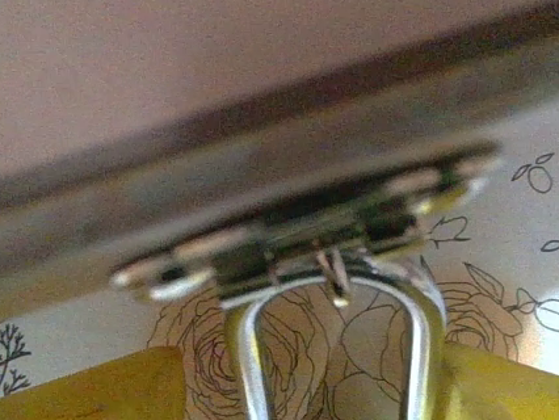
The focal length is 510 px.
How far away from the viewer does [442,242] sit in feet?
0.34

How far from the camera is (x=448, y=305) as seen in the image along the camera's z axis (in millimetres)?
102

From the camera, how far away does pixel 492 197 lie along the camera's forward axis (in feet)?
0.34

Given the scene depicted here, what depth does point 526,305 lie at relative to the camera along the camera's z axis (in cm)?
10.1

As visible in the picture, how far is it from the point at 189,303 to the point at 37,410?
0.120 feet

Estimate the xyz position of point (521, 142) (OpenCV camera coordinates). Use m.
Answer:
(0.050, -0.014, 0.103)

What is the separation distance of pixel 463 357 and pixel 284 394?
0.04 meters

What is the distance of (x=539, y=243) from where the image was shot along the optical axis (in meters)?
0.10

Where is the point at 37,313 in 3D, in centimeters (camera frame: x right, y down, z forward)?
(-5.0, 2.1, 10.8)

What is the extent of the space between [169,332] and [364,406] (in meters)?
0.04

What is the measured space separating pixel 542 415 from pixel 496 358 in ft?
0.04

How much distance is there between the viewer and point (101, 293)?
0.351ft

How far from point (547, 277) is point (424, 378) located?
1.95 inches

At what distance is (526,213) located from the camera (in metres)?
0.10

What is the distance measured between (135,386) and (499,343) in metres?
0.07

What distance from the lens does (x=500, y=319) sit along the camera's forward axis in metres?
0.10

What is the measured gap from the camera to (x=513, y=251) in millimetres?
102

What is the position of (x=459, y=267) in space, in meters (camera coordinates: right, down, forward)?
(0.036, 0.011, 0.102)
